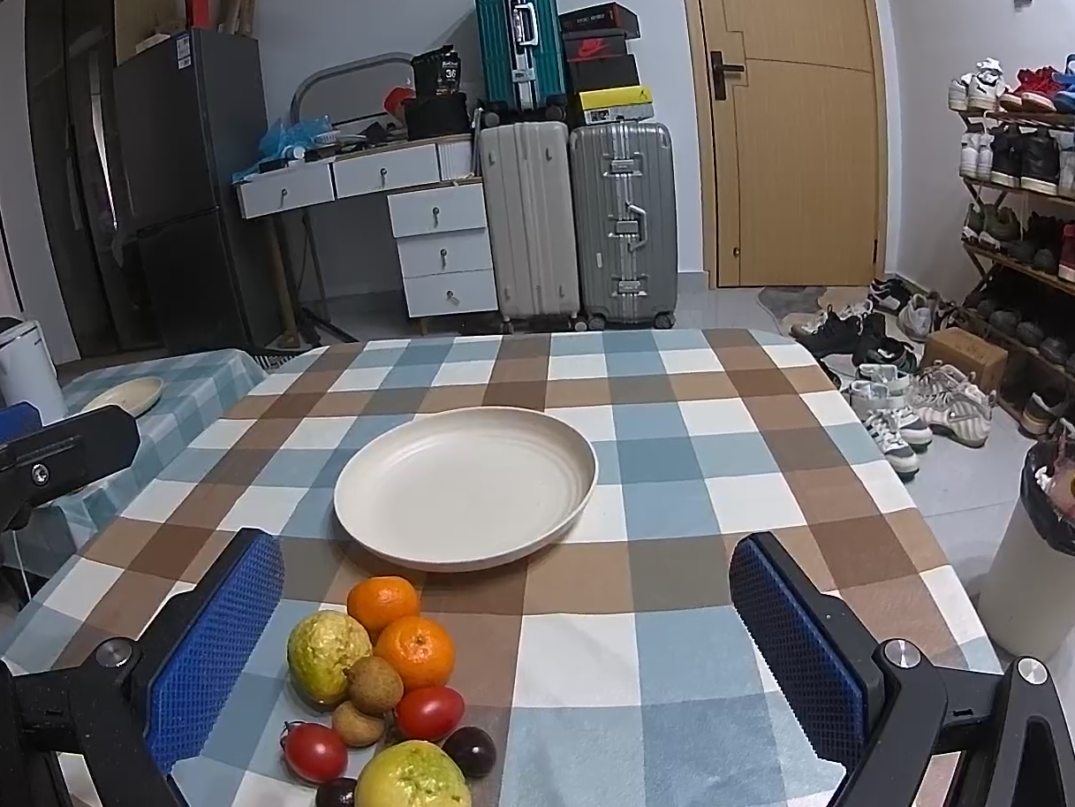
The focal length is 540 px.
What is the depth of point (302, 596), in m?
0.340
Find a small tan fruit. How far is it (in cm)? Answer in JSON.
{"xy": [375, 688], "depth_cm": 22.9}
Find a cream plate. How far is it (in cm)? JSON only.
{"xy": [473, 488], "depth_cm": 43.3}
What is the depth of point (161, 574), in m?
0.360
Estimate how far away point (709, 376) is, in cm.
57.2
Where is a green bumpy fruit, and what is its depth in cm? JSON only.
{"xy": [327, 643], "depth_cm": 24.2}
